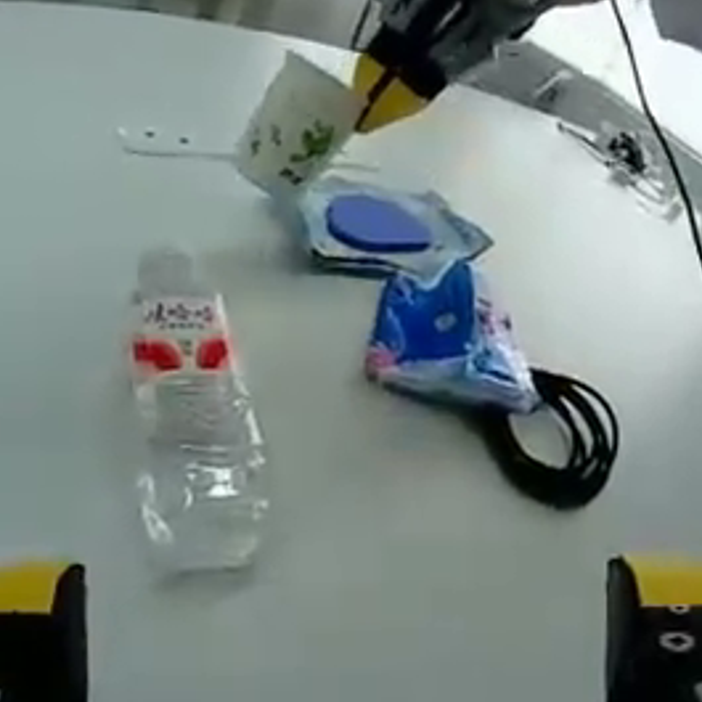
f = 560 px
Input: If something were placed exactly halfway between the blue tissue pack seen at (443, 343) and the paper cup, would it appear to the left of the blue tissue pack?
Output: yes
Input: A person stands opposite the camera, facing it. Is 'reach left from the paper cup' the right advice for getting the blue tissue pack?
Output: yes
